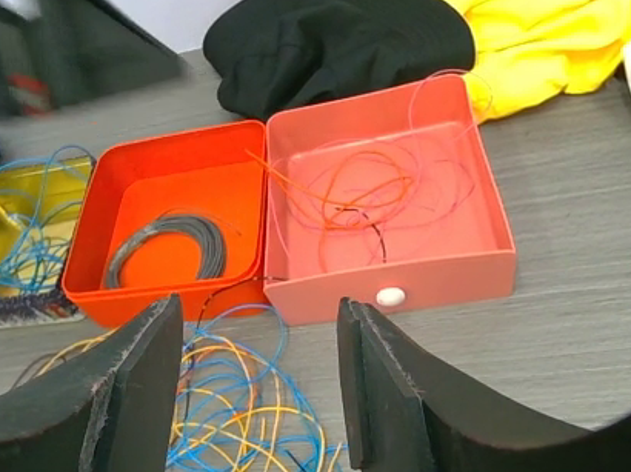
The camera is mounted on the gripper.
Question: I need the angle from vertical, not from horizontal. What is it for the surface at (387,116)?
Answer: 0°

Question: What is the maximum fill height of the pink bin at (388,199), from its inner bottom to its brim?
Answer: 6.3 cm

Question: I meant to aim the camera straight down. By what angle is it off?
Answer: 38°

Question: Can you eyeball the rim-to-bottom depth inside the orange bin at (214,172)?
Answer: 5.4 cm

